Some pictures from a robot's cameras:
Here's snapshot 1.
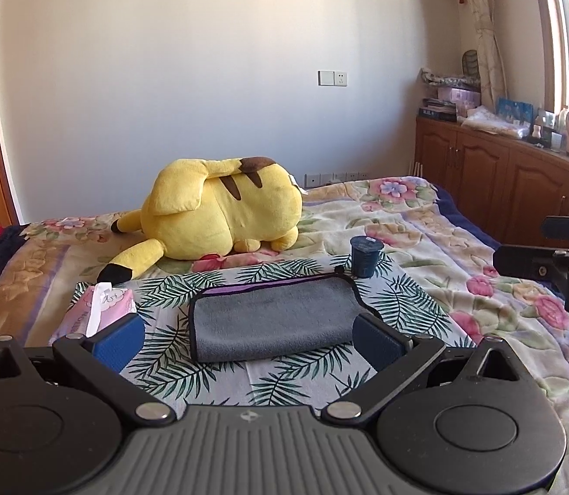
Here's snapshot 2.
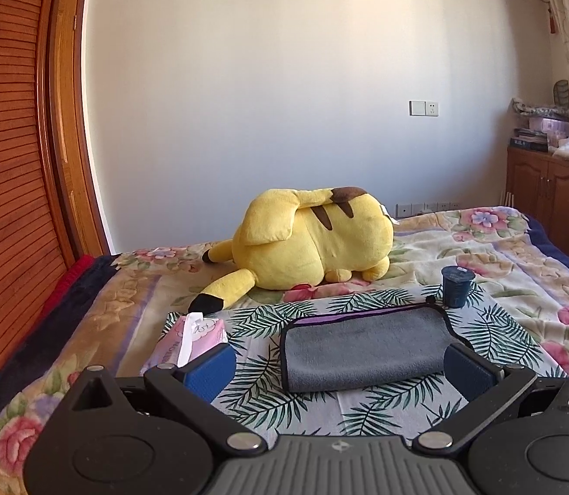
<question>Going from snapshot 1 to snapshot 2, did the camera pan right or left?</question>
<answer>Left.</answer>
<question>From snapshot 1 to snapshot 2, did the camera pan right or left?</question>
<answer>Left.</answer>
